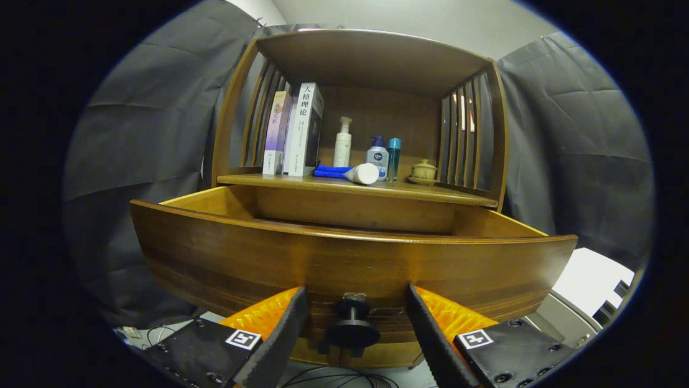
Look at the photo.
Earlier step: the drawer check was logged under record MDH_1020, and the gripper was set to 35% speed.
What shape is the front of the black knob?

The front of the knob is round.

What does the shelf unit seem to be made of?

It seems to be made of brown wood.

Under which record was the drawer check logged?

The drawer check was logged under record MDH_1020.

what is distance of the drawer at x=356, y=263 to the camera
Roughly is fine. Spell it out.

five inches

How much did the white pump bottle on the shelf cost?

Can't tell from the photo.

